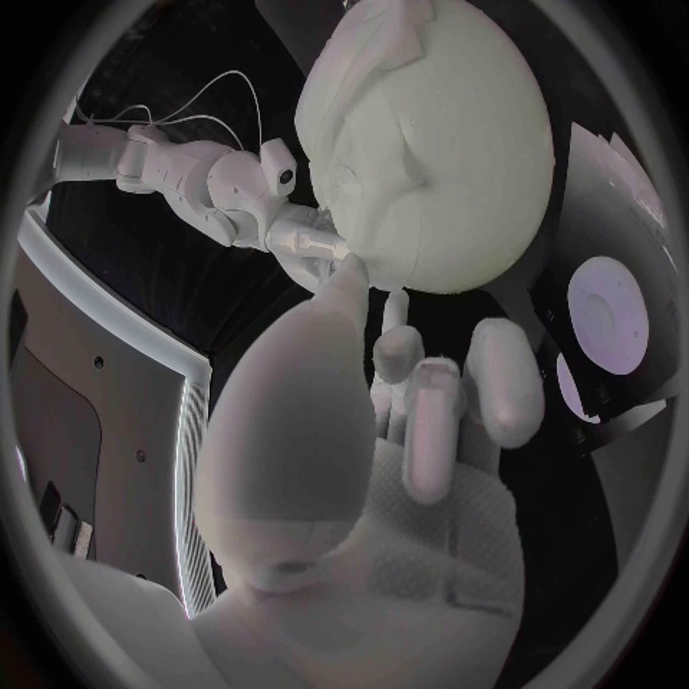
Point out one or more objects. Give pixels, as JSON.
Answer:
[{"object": "balloon", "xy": [475, 160]}]

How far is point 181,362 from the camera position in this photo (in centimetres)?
126.1

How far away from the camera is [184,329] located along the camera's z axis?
1.261 m

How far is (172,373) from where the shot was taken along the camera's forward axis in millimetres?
1165

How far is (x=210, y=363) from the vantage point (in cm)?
154.7

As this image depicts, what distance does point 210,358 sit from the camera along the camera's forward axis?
5.122 feet
